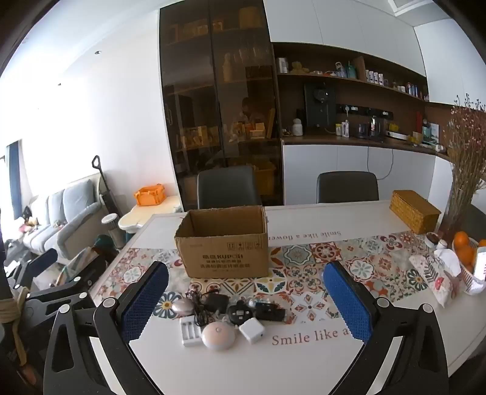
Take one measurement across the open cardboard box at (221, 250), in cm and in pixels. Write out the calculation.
Actual span ~ 20.4 cm
Edges: (220, 207), (222, 278)
Apparent span = sqrt((222 - 220)**2 + (278 - 207)**2) = 71 px
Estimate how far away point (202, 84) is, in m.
1.09
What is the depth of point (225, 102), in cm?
117.4
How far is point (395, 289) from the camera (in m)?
0.35
